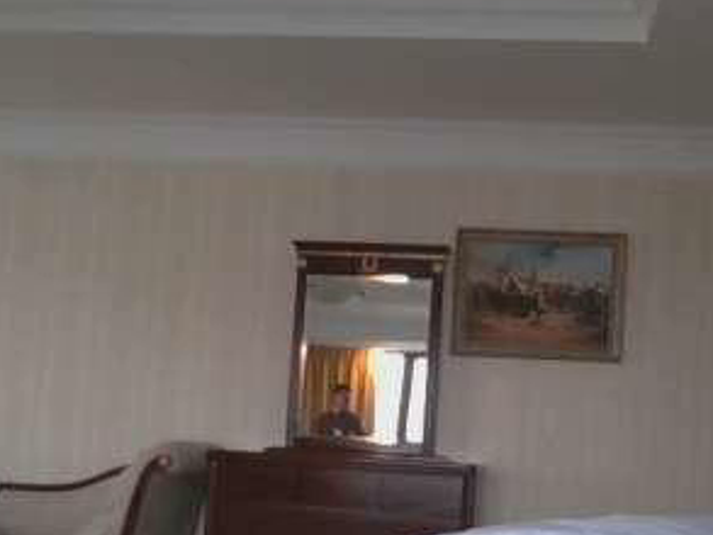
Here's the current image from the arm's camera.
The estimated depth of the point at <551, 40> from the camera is 3553 mm.
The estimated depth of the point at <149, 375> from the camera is 4502 mm.
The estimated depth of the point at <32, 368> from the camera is 4596 mm.
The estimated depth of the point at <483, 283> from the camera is 4322 mm.
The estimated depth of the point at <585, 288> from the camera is 4242 mm.
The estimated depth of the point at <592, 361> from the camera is 4174 mm.
